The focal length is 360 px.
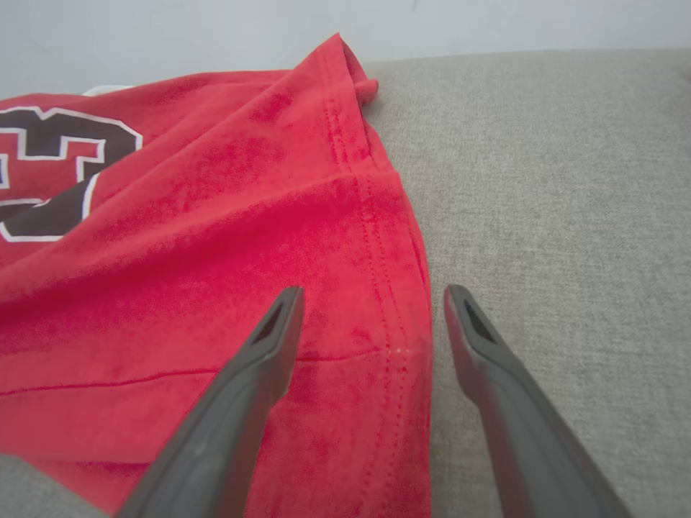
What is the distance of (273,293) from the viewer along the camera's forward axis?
13.3cm

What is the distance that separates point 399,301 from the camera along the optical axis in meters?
0.117

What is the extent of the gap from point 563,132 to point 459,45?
0.287 metres

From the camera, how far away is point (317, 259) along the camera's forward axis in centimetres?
13.8

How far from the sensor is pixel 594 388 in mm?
90

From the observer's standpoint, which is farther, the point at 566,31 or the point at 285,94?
the point at 566,31

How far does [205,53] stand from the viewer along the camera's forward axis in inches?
19.13

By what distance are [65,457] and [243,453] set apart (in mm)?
84

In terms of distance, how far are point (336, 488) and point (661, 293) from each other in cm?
11.9

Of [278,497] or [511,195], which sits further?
[511,195]

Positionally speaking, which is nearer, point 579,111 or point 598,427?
point 598,427

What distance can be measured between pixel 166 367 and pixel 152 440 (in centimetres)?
2.4

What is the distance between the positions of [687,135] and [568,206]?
8.1cm

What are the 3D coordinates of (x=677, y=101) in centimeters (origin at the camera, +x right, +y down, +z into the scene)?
(17.6, -8.6, 16.8)

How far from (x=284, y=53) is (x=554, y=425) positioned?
1.640ft

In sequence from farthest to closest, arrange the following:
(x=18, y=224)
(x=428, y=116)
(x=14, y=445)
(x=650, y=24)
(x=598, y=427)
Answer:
(x=650, y=24)
(x=428, y=116)
(x=18, y=224)
(x=14, y=445)
(x=598, y=427)

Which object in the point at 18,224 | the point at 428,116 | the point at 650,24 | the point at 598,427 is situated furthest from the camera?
the point at 650,24

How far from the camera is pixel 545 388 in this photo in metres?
0.093

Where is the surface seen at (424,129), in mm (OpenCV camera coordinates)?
(42, -69, 188)

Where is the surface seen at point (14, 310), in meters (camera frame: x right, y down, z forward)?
(-0.124, 0.019, 0.139)

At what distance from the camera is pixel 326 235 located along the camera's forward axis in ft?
0.468

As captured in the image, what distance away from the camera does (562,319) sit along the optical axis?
4.13 inches

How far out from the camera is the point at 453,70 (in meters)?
0.237
